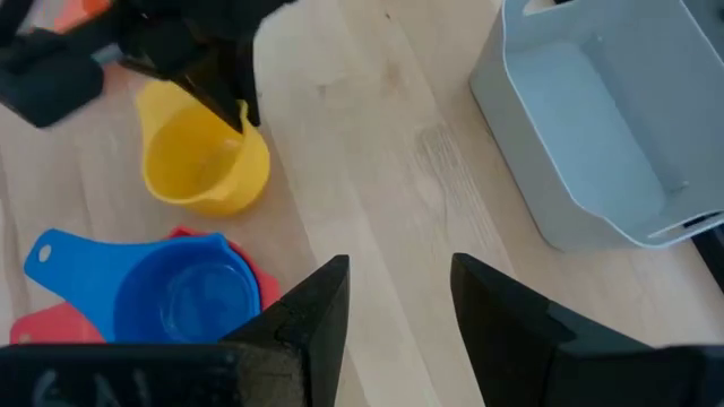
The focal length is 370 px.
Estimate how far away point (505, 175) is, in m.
0.305
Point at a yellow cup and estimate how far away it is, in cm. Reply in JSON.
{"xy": [205, 159], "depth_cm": 27.4}
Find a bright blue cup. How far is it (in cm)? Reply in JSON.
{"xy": [166, 292], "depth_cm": 23.5}
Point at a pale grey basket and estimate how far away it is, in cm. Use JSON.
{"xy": [596, 80], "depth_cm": 33.4}
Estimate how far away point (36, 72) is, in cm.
13.6
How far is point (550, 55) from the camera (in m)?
0.334
